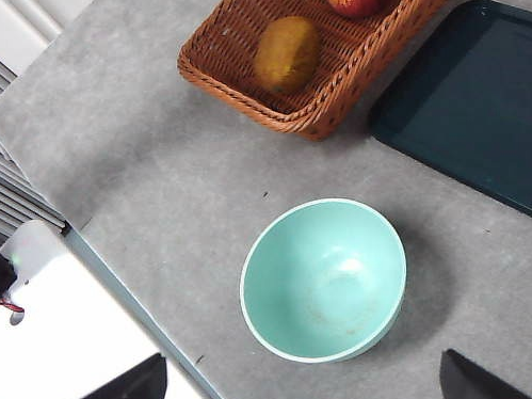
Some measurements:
Query: Which of the mint-green bowl at (324, 278) and the dark tray at (519, 125) sits nearer to my fingertips?
Result: mint-green bowl
